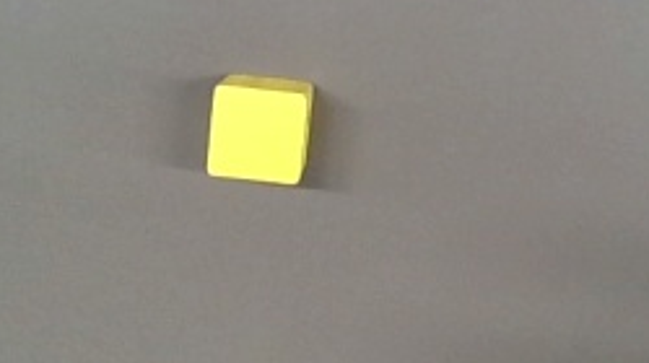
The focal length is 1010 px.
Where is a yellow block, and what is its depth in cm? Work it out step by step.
Location: (263, 115)
Opposite edges: (253, 181), (265, 78)
Size in the image = sqrt((265 - 253)**2 + (181 - 78)**2) = 104 px
True size ~ 5.5 cm
Distance = focal length * true size / size in the image = 1010 * 5.5 / 104 = 53.4 cm
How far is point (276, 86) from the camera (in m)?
0.550
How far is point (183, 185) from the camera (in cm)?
58.5
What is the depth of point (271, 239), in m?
0.589
